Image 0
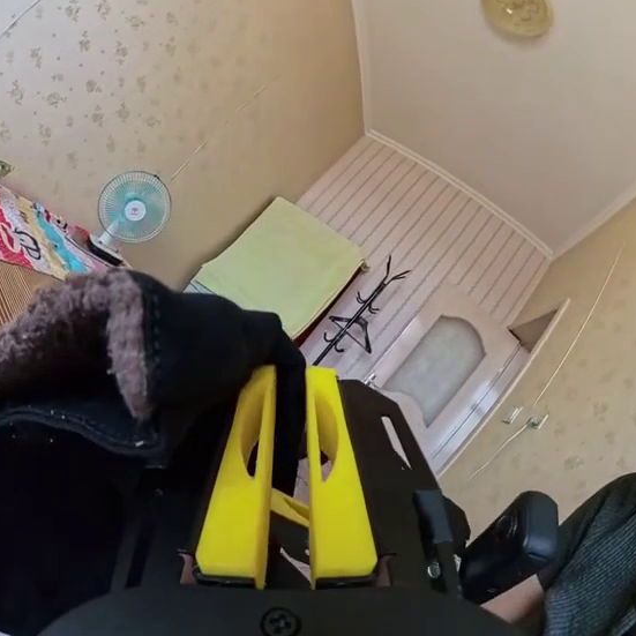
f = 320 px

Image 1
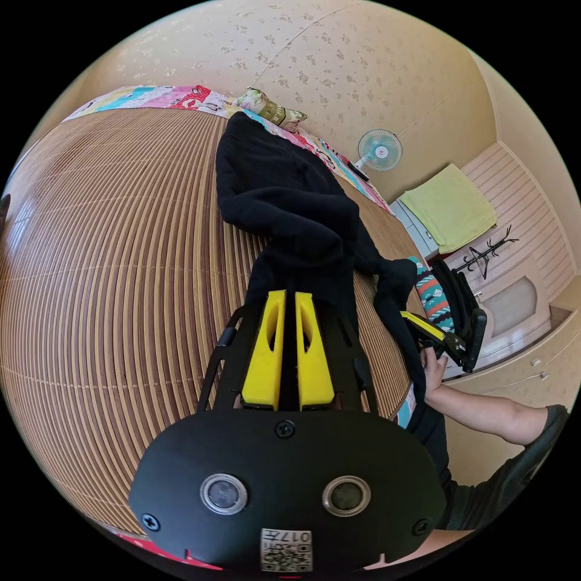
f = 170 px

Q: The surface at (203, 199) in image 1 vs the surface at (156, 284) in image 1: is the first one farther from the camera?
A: Yes.
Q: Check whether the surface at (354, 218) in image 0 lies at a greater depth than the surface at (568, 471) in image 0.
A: Yes.
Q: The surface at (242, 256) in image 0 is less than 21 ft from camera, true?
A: Yes.
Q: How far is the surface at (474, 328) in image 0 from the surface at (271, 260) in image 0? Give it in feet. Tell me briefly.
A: It's about 6.0 ft.
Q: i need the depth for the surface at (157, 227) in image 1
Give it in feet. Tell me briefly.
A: Looks like 0.5 ft.
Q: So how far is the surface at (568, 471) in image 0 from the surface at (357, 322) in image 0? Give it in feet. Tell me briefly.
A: Close to 6.7 ft.
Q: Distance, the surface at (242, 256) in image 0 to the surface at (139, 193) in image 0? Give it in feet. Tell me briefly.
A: Around 4.0 ft, point to point.
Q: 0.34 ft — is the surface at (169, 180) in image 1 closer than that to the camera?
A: No.
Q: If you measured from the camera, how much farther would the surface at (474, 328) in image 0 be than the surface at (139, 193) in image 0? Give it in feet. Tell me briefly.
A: Roughly 3.9 ft farther from the camera.
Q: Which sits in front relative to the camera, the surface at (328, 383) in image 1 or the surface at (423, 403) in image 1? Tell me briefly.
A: Going with the surface at (328, 383) in image 1.
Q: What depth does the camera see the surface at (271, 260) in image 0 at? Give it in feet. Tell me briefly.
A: 8.8 ft, roughly.
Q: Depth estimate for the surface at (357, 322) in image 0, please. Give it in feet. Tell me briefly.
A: About 9.0 ft.
